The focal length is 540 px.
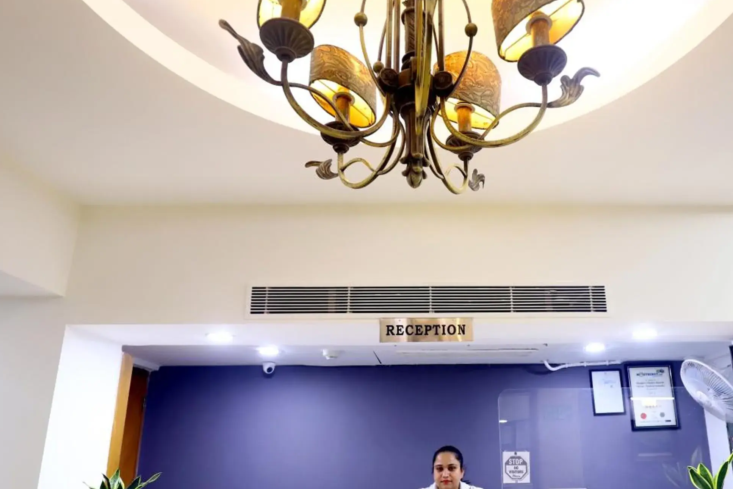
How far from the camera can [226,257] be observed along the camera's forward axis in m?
2.81

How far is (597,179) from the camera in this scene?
2.45m

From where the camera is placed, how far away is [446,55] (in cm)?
164

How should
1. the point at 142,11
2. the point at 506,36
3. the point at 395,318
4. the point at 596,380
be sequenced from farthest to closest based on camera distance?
the point at 596,380
the point at 395,318
the point at 142,11
the point at 506,36

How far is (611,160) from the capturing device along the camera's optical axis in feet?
7.54

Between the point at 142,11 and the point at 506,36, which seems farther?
the point at 142,11

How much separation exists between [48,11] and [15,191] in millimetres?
1126

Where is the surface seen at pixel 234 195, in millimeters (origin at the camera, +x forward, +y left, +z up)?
(2804, 633, 228)

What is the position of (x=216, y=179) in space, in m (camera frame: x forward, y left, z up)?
(2.64, 0.67, 0.29)

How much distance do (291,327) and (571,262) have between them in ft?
4.76

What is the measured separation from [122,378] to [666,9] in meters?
3.26

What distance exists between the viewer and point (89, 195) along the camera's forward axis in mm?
2879

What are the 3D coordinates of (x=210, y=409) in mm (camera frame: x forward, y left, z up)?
(4620, 1290, -1411)

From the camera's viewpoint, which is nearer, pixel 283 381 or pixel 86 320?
pixel 86 320

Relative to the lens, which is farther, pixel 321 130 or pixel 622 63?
pixel 622 63

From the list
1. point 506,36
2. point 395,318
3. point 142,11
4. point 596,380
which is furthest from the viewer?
point 596,380

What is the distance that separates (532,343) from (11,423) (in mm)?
2949

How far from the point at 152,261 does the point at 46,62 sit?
112 cm

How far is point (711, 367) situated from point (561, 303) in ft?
3.66

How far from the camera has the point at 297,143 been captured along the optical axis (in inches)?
90.6

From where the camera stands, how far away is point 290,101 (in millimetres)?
1074

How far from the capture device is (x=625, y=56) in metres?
2.03

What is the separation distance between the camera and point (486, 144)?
3.68 ft
